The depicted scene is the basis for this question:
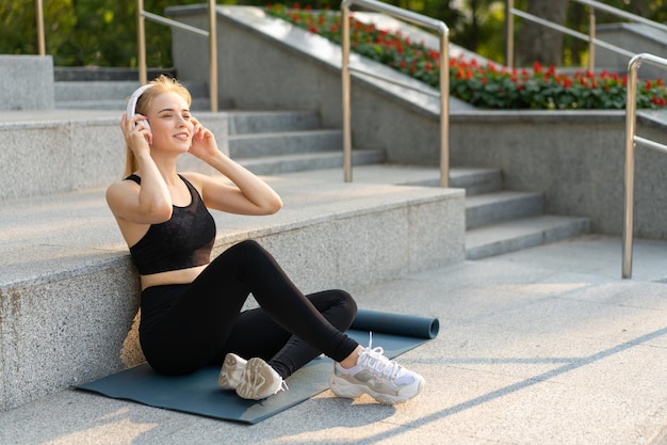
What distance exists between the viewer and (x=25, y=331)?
134 inches

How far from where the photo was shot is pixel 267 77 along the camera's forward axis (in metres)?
9.81

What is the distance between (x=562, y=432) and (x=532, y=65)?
10.3 m

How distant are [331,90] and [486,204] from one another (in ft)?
7.84

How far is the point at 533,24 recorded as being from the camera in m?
13.0

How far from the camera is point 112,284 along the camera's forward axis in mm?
3791

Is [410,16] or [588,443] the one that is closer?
[588,443]

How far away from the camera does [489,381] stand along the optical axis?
149 inches

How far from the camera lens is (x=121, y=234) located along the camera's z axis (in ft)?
13.6

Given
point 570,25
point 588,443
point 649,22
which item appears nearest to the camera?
point 588,443

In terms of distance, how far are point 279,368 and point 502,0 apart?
20015mm

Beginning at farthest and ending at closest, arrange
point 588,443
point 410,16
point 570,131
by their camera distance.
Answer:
point 570,131, point 410,16, point 588,443

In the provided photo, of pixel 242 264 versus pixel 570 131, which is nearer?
pixel 242 264

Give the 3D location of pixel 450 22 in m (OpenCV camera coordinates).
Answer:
(2.57, -4.38, 21.42)

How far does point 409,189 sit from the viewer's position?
6.47m

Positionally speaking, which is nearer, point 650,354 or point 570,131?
point 650,354

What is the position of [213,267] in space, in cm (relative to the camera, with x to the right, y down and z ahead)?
(-43, 16, 348)

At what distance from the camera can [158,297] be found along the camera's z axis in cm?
369

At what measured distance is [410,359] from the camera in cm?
413

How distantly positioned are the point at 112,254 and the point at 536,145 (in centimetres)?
527

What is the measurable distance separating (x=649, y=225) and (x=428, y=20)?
8.76ft

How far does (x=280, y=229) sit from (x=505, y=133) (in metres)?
4.22

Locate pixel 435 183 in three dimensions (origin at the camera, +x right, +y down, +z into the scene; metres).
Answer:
(0.81, -0.31, 7.76)
